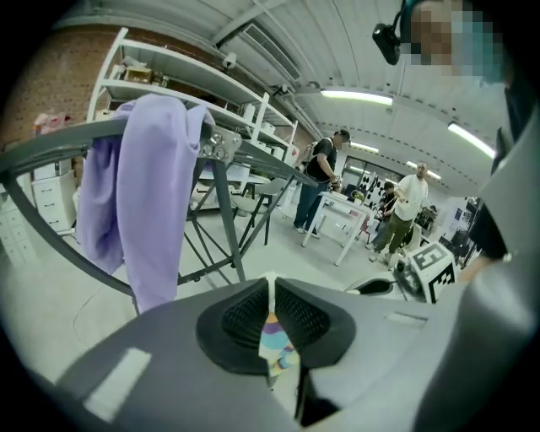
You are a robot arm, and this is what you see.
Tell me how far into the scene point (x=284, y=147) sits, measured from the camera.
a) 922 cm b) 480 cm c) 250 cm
c) 250 cm
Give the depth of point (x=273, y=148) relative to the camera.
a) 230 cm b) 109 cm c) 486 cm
a) 230 cm
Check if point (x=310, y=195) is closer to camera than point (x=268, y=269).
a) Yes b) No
b) No
